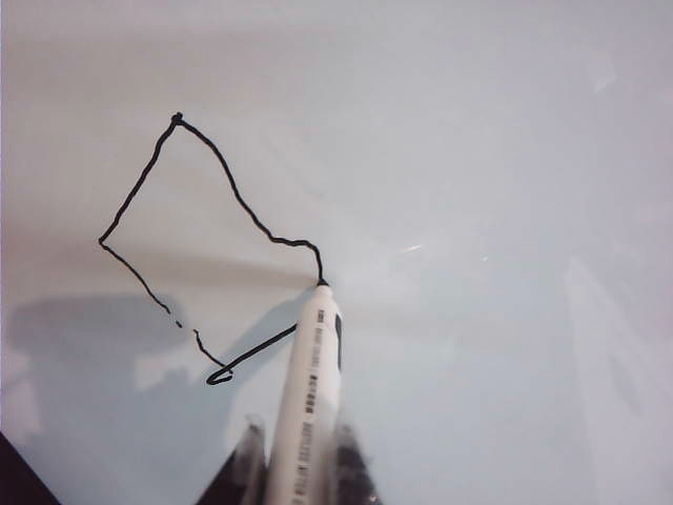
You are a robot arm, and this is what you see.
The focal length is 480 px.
Input: How long would a straight line from the spot at (188, 271) to the spot at (216, 173) be?
A: 4.8 cm
B: 11.4 cm
C: 7.4 cm
Output: A: 4.8 cm
Input: depth of the spot at (213, 229)
A: 64.2 cm
B: 11.0 cm
C: 35.6 cm
D: 19.7 cm
Output: D: 19.7 cm
Input: What distance is there between the spot at (49, 235) and the spot at (97, 231)?
A: 3.2 cm
B: 1.3 cm
C: 0.8 cm
D: 2.0 cm
Output: A: 3.2 cm
Input: How far away does the spot at (37, 129) sit from the point where this was shot?
A: 21.7 cm
B: 42.2 cm
C: 5.7 cm
D: 11.1 cm
Output: A: 21.7 cm
Input: Say the depth of the spot at (49, 235).
A: 23.5 cm
B: 48.1 cm
Output: A: 23.5 cm
Input: Find the distance between the spot at (350, 334) and the camera.
A: 19.0 cm
B: 32.3 cm
Output: A: 19.0 cm
